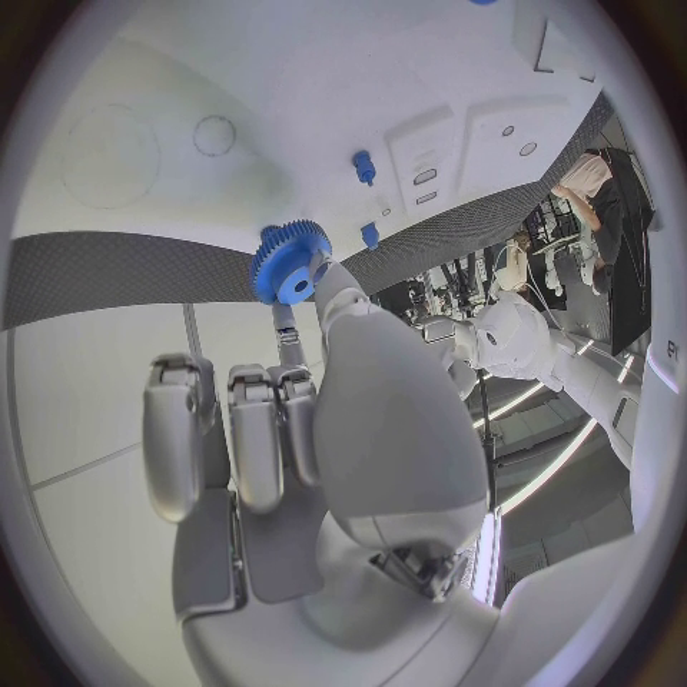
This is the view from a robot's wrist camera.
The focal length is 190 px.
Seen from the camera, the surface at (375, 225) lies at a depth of 23.0 centimetres.
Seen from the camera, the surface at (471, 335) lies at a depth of 23.1 centimetres.
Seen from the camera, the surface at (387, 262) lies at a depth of 40.7 centimetres.
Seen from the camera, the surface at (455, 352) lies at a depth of 24.4 centimetres.
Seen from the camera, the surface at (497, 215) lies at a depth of 26.3 centimetres.
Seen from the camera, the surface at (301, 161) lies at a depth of 11.0 centimetres.
